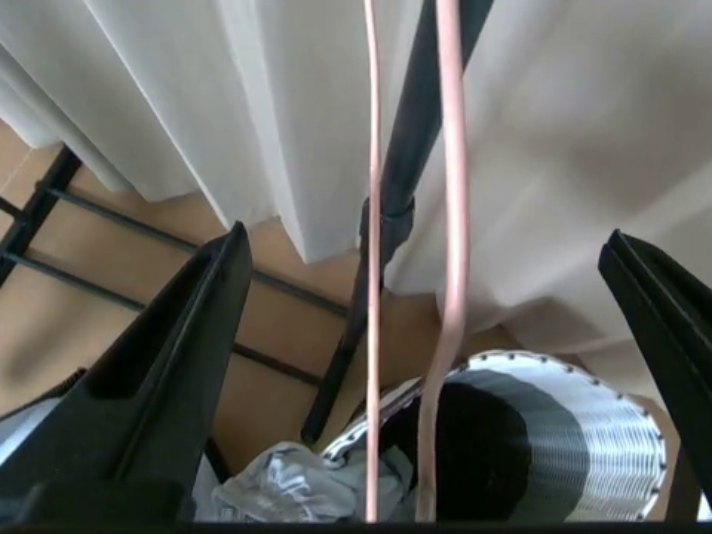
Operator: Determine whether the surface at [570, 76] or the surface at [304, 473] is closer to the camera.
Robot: surface at [570, 76]
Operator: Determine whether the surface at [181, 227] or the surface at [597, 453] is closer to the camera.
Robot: surface at [597, 453]
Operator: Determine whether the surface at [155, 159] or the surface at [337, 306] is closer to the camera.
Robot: surface at [155, 159]
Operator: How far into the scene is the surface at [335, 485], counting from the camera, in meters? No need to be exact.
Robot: 0.58
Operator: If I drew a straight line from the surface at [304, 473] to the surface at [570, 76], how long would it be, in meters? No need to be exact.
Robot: 0.49
